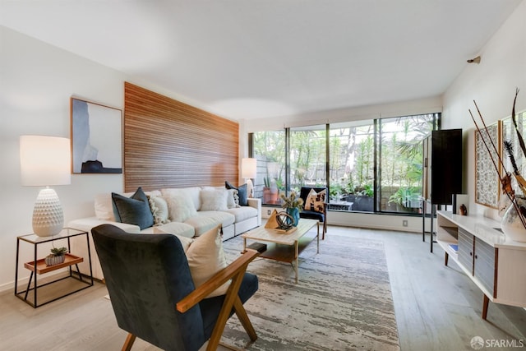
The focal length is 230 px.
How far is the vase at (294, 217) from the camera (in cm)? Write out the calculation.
Endpoints: (294, 207), (294, 226)
Physical size ≈ 25.6 cm
Apparent size = 226 - 207 = 19 px
Distance = focal length × physical size / apparent size = 230 × 25.6 / 19 = 309.9 cm
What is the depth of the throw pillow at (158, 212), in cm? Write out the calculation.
Endpoints: (156, 196), (163, 224)
Physical size ≈ 36.5 cm
Apparent size = √((163 - 156)² + (224 - 196)²) = 29 px
Distance = focal length × physical size / apparent size = 230 × 36.5 / 29 = 289.5 cm
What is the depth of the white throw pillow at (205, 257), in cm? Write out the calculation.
Endpoints: (203, 233), (215, 296)
Physical size ≈ 34.5 cm
Apparent size = √((215 - 203)² + (296 - 233)²) = 64 px
Distance = focal length × physical size / apparent size = 230 × 34.5 / 64 = 124.0 cm
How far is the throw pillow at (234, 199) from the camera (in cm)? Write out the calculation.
Endpoints: (231, 189), (234, 208)
Physical size ≈ 36.3 cm
Apparent size = √((234 - 231)² + (208 - 189)²) = 19 px
Distance = focal length × physical size / apparent size = 230 × 36.3 / 19 = 439.4 cm
